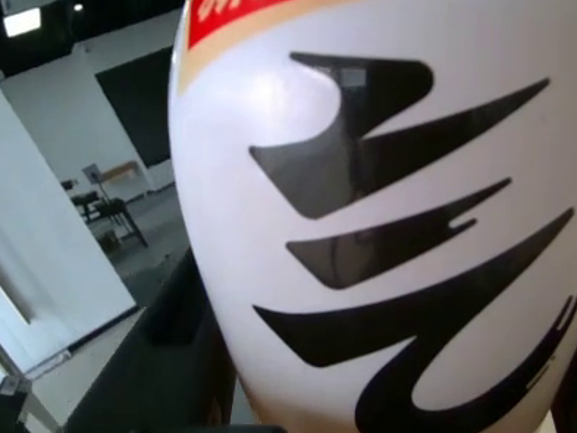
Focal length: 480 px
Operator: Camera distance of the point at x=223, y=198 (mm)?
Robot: 66 millimetres
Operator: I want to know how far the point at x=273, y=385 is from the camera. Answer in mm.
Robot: 78 millimetres
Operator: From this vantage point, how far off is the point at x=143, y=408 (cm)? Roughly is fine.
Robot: 7 centimetres
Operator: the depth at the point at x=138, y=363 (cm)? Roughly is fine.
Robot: 8 centimetres
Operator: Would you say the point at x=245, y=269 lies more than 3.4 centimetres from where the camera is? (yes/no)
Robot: Yes
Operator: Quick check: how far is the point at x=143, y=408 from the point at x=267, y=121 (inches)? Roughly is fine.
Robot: 2 inches
